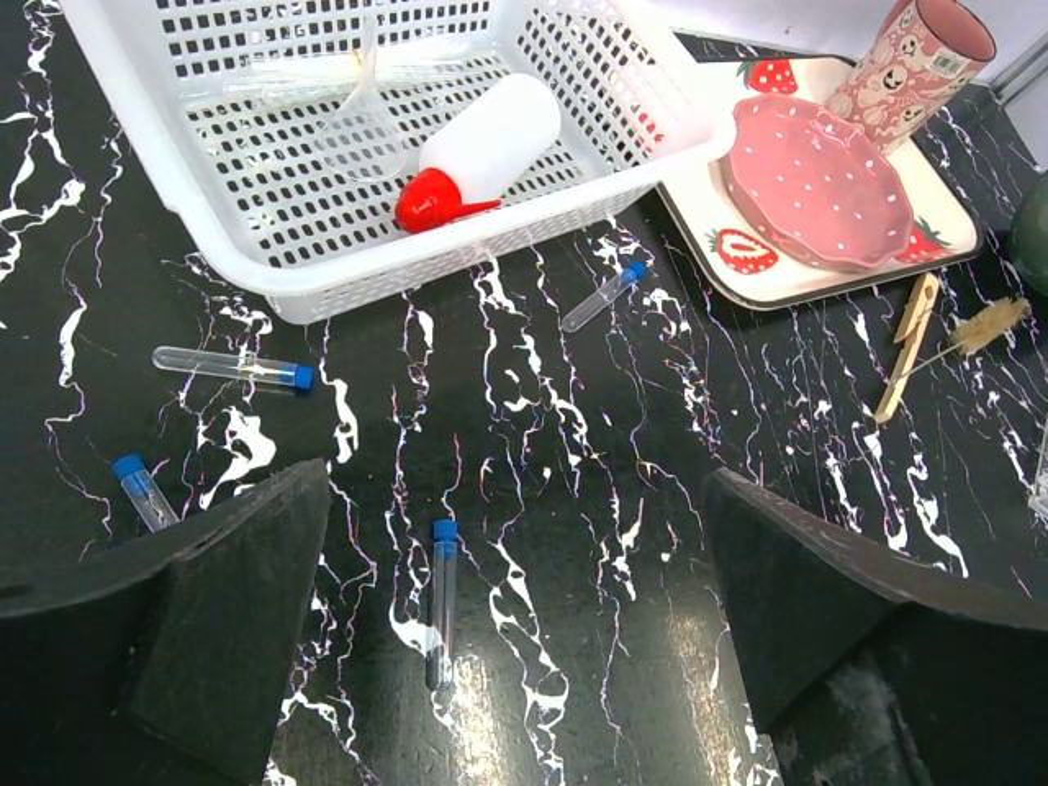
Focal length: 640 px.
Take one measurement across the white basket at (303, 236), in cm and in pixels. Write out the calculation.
Real size: about 31.4 cm
Edges: (141, 162), (704, 162)
Size in pixels = 704 - 141 = 563 px
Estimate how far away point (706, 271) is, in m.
0.486
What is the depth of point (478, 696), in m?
0.332
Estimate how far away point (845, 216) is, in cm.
57.1
